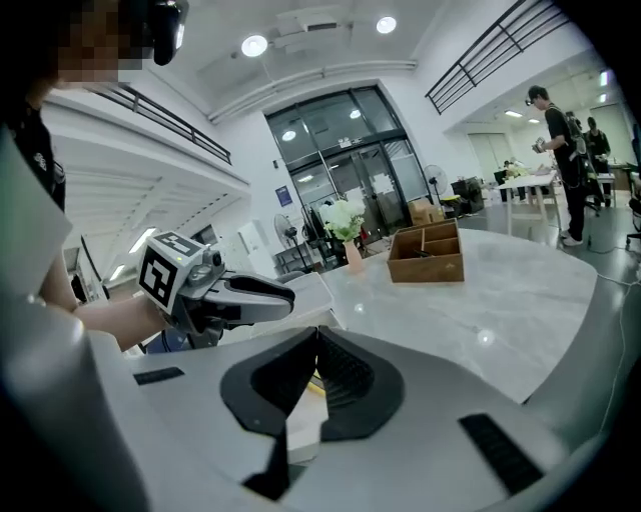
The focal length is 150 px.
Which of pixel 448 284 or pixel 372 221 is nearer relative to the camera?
pixel 448 284

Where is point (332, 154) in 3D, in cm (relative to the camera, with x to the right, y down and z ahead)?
(29.5, -254.5, 345.5)

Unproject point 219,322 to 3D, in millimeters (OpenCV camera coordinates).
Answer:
(-119, 82, 151)

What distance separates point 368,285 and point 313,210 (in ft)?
10.134

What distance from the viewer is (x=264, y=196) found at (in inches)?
134.22

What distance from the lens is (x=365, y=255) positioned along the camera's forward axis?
3.132m

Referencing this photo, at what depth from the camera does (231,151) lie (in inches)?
123.99

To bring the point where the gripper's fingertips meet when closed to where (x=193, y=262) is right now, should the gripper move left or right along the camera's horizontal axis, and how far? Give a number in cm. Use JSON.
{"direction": "left", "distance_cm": 14.6}

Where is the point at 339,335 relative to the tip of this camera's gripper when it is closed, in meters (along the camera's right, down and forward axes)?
(0.019, -0.001, -0.018)

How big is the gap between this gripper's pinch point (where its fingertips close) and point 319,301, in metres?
0.226

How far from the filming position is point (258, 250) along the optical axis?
3.282 meters

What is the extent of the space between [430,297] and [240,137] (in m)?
4.813

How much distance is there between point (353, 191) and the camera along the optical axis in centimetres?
365.5

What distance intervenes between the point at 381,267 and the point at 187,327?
22.48 inches

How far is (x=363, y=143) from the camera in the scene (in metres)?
3.352

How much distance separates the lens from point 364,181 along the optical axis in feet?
11.827

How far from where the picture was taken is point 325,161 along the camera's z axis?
3.520m

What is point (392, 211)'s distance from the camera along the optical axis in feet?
12.134

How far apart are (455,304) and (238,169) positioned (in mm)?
4414

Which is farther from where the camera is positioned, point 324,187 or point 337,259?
point 324,187

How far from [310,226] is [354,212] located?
3.066 m

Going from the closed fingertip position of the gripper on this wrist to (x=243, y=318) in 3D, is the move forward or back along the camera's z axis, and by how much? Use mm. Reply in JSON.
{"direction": "forward", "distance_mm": 47}

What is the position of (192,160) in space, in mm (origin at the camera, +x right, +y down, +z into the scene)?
(-1862, -1365, 1600)

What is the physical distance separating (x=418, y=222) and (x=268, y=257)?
3.692 meters

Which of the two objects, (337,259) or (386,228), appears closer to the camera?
(337,259)
